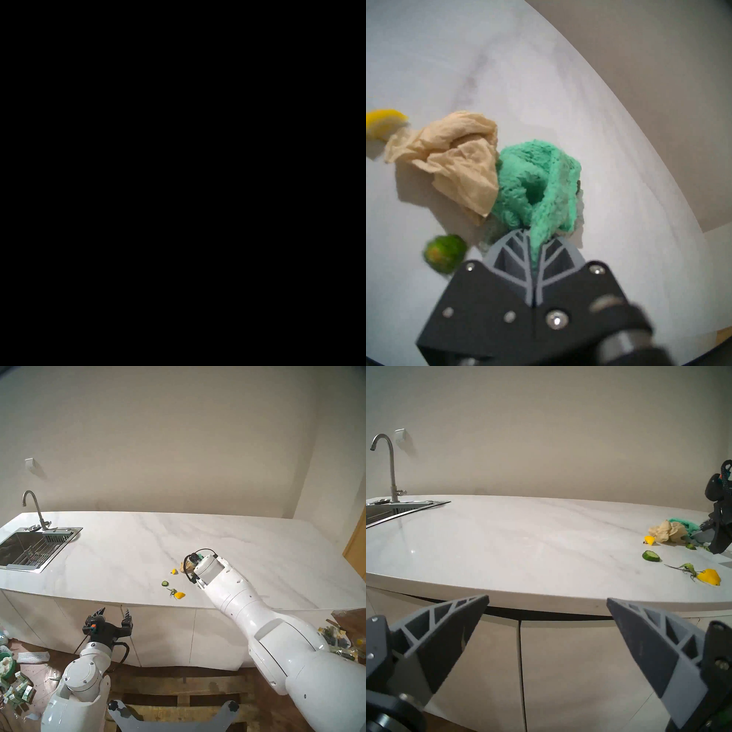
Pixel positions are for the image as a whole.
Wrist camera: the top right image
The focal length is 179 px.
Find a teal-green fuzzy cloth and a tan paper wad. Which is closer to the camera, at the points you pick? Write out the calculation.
Teal-green fuzzy cloth: at (532, 183), depth: about 10.7 cm
Tan paper wad: at (451, 158), depth: about 8.6 cm
Compare the depths: 8.6 < 10.7
Closer: tan paper wad
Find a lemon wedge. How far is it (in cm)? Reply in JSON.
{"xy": [375, 123], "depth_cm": 8.5}
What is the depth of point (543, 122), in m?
0.212
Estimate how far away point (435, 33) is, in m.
0.165
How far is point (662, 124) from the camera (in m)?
0.692
